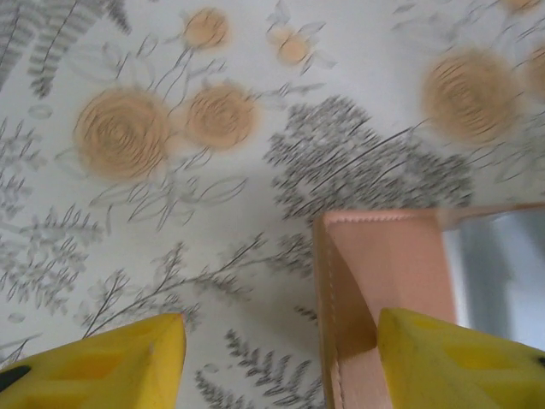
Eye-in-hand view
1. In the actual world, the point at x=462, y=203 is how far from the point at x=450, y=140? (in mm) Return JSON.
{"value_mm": 27}
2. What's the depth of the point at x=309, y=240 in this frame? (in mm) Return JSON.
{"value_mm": 135}
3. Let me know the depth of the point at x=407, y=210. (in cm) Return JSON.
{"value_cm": 12.9}
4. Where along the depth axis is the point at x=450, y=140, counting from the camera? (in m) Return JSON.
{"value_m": 0.139}
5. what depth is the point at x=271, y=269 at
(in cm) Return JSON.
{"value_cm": 13.4}
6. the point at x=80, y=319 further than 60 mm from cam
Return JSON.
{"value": true}
